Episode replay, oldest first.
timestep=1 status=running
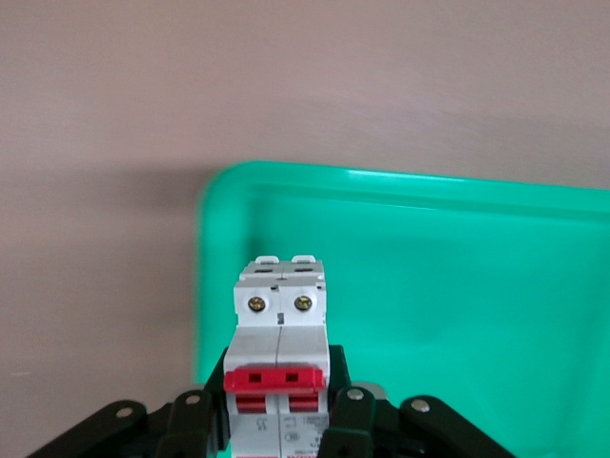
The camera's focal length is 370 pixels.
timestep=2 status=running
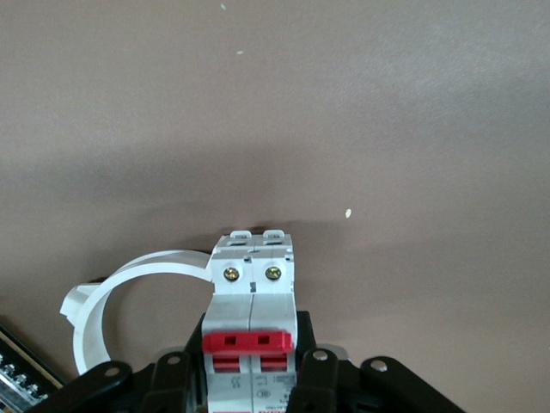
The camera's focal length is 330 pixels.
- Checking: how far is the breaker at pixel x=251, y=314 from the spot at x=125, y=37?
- 157 mm
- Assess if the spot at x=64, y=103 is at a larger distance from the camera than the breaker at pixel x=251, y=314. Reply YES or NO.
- YES
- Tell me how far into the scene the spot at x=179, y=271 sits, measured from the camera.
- 192 mm
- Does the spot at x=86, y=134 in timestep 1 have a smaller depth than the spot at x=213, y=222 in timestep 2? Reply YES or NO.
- NO
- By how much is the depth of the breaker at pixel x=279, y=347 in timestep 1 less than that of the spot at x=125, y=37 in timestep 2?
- 41 mm
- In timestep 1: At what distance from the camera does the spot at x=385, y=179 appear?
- 246 mm
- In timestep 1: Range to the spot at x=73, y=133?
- 251 mm
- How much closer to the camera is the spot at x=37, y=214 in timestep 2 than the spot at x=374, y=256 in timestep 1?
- 70 mm
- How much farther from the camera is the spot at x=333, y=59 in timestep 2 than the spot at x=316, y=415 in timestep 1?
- 47 mm
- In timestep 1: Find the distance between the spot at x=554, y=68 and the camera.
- 243 mm
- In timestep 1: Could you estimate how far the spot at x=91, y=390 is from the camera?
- 293 mm
